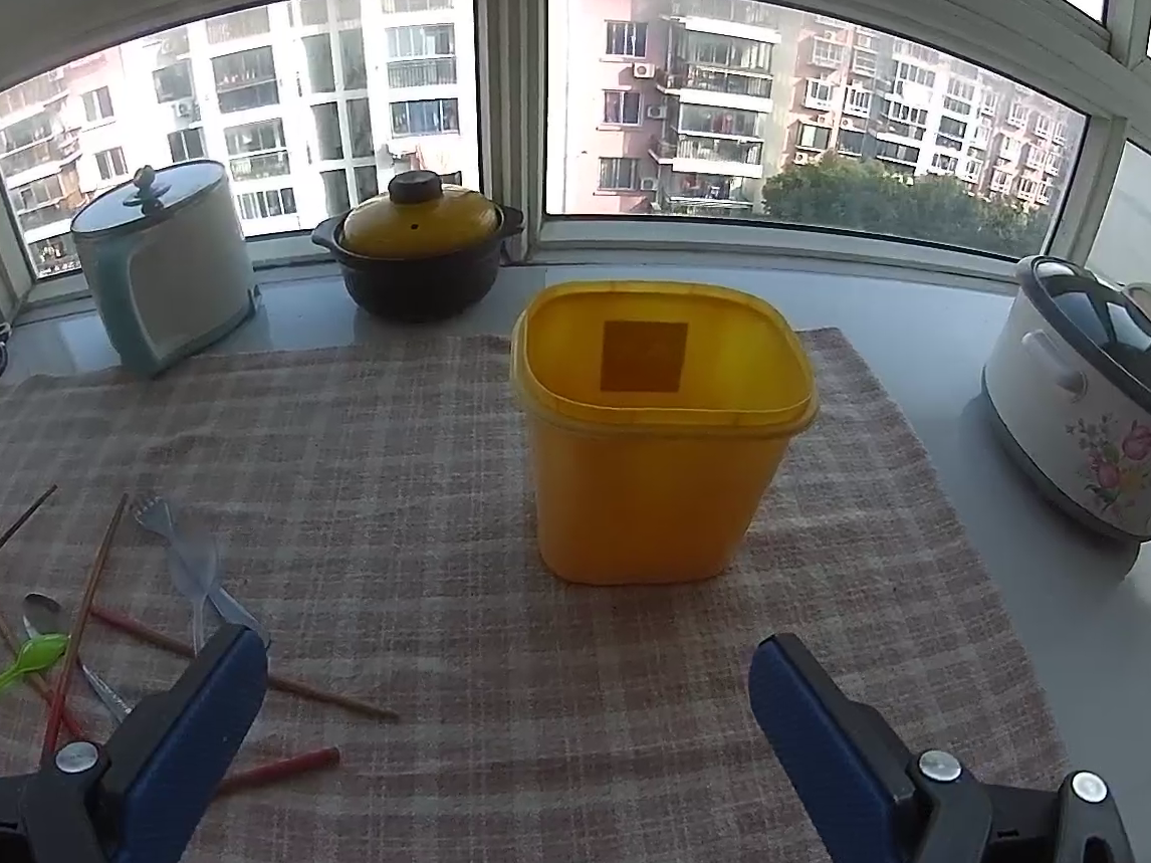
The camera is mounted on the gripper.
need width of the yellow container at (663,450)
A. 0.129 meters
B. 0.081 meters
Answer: A. 0.129 meters
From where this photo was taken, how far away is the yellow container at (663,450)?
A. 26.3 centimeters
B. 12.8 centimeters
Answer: A. 26.3 centimeters
